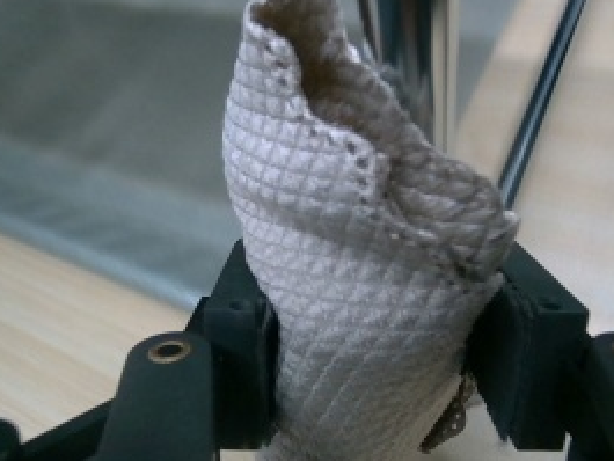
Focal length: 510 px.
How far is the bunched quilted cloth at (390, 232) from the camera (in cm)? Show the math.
Real size ~ 4.0 cm
Edge pixels: (247, 248), (517, 218)
Size in pixels = sqrt((517 - 247)**2 + (248 - 218)**2) = 272 px
Distance = focal length * real size / size in pixels = 510 * 4.0 / 272 = 7.5 cm
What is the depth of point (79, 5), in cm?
35.7
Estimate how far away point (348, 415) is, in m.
0.078
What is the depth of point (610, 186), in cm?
18.5
